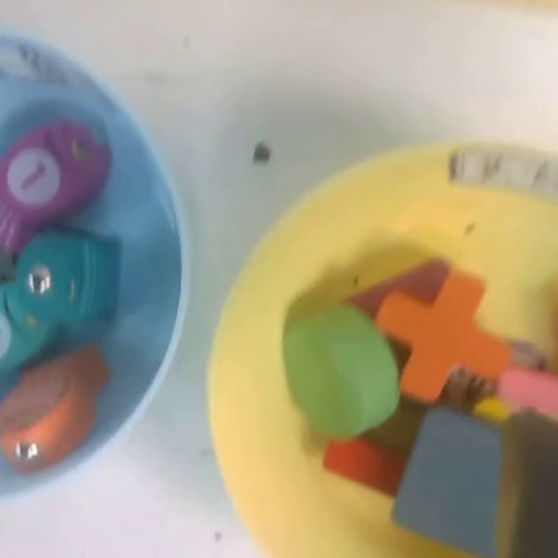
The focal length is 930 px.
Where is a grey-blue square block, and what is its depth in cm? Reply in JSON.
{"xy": [450, 486], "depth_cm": 22.7}
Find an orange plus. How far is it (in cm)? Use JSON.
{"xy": [441, 333], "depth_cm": 23.4}
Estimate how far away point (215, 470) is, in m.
0.27
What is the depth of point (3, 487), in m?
0.23
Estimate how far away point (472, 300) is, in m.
0.23
